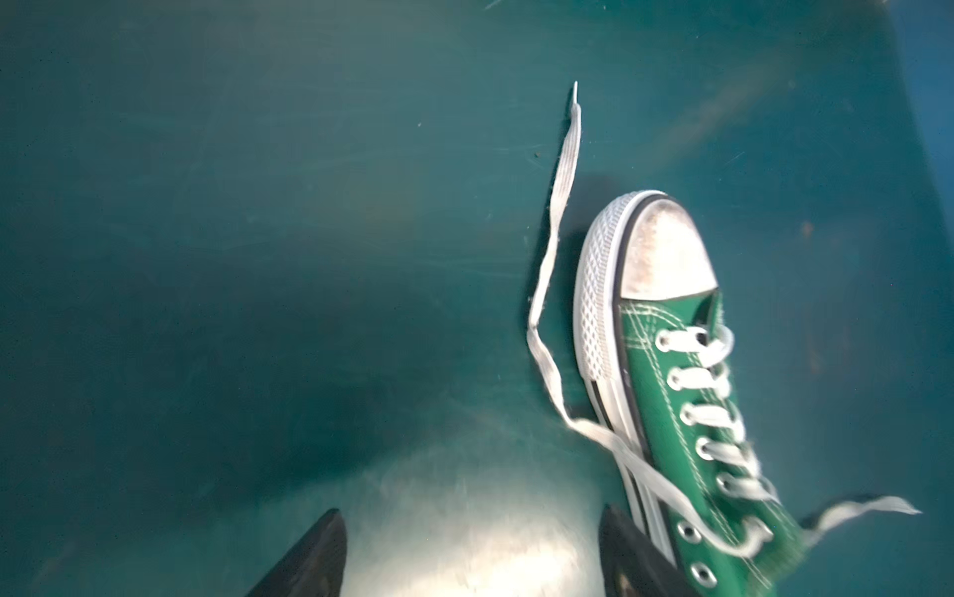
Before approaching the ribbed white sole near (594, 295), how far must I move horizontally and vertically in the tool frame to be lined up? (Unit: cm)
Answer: Right by 6.3 cm; up by 2.5 cm.
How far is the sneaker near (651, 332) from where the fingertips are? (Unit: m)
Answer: ~0.110 m.
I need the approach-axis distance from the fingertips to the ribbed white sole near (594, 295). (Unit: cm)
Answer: ~8.8 cm.
